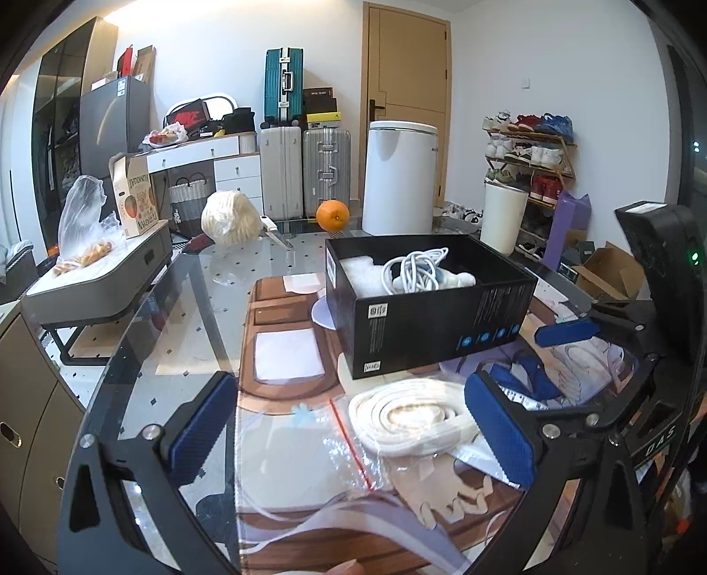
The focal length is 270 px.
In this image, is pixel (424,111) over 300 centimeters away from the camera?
No
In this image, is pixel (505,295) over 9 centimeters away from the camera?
Yes
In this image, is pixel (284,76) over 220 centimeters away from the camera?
No
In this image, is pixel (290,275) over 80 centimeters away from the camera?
No
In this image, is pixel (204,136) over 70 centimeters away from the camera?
Yes
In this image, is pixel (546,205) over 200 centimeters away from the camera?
No
